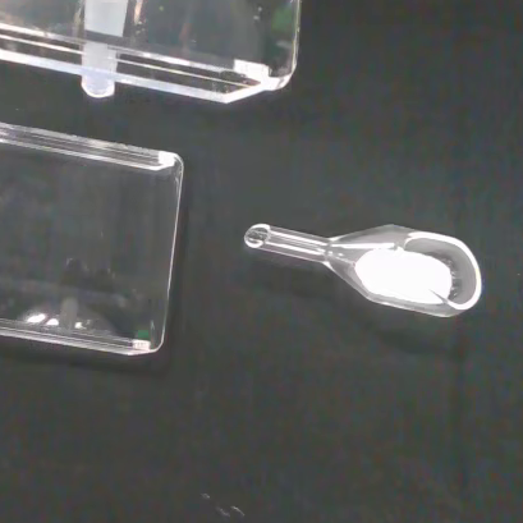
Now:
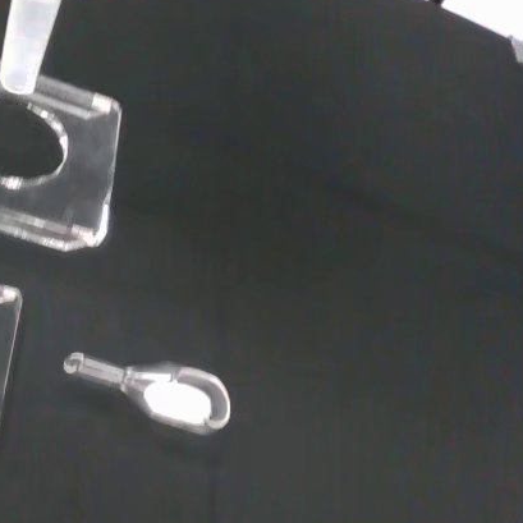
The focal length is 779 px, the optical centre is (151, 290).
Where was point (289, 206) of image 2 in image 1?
out of view
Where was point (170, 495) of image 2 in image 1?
[402, 404]
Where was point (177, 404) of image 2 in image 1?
[404, 280]
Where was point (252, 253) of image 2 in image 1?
[497, 56]
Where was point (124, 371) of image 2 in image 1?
[327, 242]
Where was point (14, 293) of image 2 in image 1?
[173, 157]
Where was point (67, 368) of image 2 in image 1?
[248, 245]
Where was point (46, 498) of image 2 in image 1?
[237, 418]
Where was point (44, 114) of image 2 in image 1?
out of view
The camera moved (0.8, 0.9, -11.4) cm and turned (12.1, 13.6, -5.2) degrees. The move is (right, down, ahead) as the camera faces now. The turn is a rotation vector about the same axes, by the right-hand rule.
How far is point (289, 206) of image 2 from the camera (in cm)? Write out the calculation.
Match in image 1: out of view, so can't triangulate
Depth by eye ≈ 61.6 cm
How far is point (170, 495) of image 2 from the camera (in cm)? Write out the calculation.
Match in image 1: (402, 404)
Lens distortion: small
Corrected for the turn = (402, 404) rotated by (-12.1, -13.6, 5.2) degrees = (198, 586)
Disparity in y = 586 − 495 = 91 px
Pixels from centre = 586 − 290 = 296 px
Depth = (focal length × move down − pixels from centre × move ahead) / disparity = (779 × 0.9 − 296 × (-11.4)) / 91 = (701.1 − (-3374.4)) / 91 = 4075.5 / 91 = 44.8 cm
